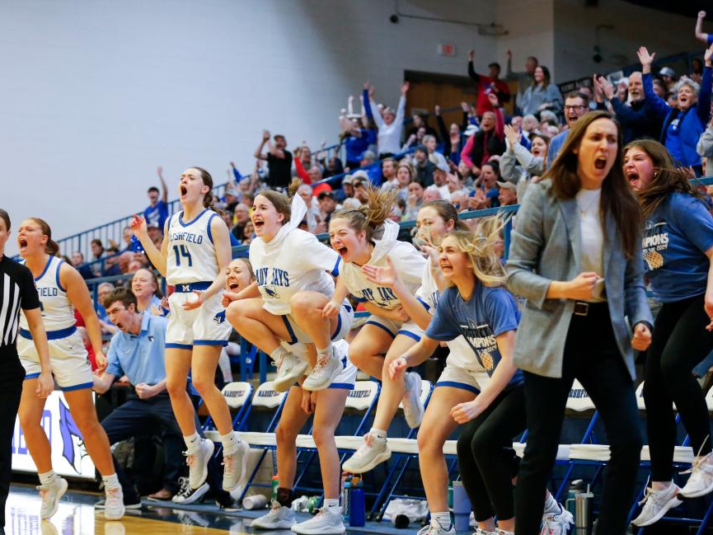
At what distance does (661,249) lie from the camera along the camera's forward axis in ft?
15.4

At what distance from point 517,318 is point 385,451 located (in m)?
1.35

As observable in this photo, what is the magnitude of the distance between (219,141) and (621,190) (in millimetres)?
15989

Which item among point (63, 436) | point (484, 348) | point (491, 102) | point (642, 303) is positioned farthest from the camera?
point (491, 102)

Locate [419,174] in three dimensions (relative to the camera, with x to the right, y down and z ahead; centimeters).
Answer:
(83, -124, 1337)

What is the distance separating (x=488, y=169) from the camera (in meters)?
10.6

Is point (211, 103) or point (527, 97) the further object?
point (211, 103)

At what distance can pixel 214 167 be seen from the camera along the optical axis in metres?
19.2

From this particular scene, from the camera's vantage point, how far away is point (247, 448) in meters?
6.88

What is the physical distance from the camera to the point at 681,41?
21.0 metres

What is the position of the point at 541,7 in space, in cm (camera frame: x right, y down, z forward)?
(374, -528, 2035)

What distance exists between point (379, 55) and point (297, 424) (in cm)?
1553

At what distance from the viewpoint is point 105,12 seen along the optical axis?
60.3 ft

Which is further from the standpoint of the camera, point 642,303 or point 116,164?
point 116,164

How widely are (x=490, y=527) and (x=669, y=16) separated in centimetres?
1848

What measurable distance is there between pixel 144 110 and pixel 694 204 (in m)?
15.2

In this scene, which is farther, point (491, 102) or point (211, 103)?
point (211, 103)

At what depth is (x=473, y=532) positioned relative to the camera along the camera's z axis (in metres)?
5.93

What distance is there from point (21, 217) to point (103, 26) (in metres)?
3.88

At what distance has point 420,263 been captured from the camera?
589 cm

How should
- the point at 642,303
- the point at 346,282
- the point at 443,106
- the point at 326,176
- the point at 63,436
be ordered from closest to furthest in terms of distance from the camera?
the point at 642,303, the point at 346,282, the point at 63,436, the point at 326,176, the point at 443,106

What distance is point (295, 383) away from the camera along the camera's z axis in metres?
6.35

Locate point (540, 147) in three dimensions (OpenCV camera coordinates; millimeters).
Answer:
(1618, -1059, 8841)
